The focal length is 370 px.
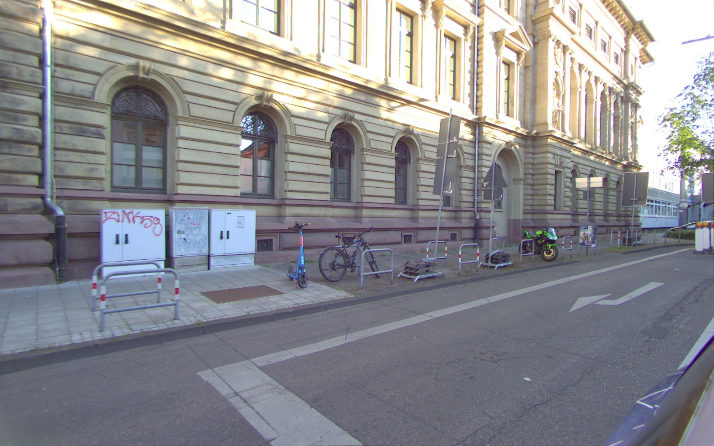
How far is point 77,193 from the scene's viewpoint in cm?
752

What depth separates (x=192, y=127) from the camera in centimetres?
900

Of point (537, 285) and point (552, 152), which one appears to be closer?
point (537, 285)

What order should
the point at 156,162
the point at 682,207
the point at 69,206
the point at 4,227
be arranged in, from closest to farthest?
the point at 4,227 < the point at 69,206 < the point at 156,162 < the point at 682,207

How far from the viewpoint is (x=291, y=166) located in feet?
35.4

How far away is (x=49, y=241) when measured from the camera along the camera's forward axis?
696cm

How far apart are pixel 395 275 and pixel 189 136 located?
5.94 meters

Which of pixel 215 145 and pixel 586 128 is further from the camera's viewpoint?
pixel 586 128

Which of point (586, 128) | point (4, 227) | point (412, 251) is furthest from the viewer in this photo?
point (586, 128)

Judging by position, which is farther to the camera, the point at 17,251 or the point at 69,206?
the point at 69,206

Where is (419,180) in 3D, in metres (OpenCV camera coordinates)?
(2.66, -1.47, 14.66)

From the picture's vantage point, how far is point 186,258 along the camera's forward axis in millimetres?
8395

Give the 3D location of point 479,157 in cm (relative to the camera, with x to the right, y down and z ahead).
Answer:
(590, -276, 1709)

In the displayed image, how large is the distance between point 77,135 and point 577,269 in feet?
42.9

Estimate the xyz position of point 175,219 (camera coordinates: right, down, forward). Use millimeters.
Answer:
(-3937, 8, 8240)

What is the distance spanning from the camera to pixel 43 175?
7.24m

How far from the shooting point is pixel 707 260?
44.4ft

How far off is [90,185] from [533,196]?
64.0 feet

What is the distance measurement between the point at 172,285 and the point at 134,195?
9.29ft

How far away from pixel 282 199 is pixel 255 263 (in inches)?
78.7

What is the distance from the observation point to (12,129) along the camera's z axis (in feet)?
21.9

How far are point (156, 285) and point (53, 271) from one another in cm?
212

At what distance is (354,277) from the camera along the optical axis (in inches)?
328
